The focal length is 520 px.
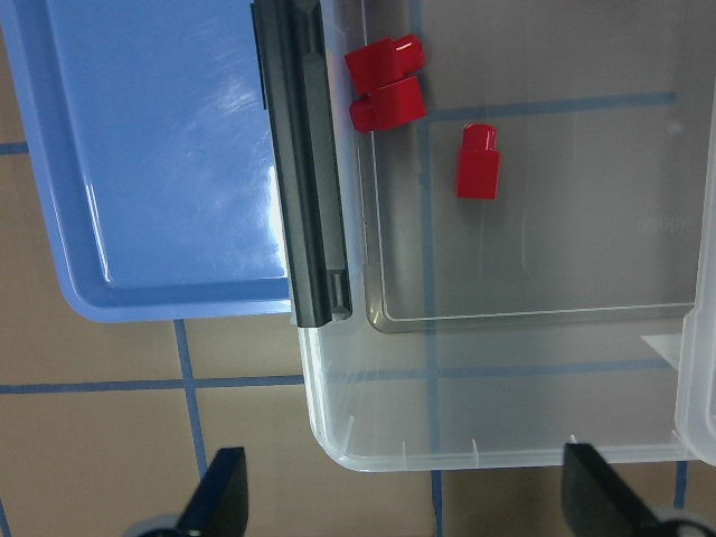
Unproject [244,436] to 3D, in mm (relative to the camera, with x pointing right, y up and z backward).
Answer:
(-118, -169, -527)

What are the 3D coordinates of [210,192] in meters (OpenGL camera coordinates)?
(-0.133, 0.069, -0.461)

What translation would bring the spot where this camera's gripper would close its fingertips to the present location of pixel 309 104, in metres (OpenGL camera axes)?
(-0.040, 0.145, -0.112)

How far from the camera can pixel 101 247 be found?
0.480m

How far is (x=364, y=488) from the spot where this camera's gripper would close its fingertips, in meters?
0.409

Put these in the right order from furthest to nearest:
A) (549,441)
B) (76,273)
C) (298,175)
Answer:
(76,273) → (549,441) → (298,175)

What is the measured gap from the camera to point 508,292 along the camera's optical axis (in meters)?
0.467

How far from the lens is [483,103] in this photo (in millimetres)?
427

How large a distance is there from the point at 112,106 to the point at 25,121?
6.9 centimetres

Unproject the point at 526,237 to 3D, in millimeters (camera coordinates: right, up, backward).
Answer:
(145, 29, -454)

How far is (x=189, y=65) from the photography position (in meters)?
0.433

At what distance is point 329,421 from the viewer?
0.320 m

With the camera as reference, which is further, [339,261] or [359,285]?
[359,285]

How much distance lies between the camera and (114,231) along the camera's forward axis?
475 millimetres

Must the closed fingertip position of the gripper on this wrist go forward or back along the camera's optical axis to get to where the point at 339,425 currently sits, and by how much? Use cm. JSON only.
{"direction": "forward", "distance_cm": 17.1}

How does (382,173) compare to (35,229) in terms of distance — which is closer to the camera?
(382,173)

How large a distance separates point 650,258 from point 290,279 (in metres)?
0.331

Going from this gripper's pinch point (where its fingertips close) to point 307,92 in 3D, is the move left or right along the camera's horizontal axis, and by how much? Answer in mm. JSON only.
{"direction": "left", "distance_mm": 40}

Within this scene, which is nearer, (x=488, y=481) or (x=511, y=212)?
(x=511, y=212)

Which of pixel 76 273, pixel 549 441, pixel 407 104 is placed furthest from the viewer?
pixel 76 273

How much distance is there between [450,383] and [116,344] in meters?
0.326

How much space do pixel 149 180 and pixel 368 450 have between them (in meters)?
0.304

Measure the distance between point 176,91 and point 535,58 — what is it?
0.298 meters

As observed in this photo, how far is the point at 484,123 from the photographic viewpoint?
0.431 metres

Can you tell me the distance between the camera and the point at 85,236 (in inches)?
18.52

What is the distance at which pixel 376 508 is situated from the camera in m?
0.540

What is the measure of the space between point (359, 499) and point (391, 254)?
26.4cm
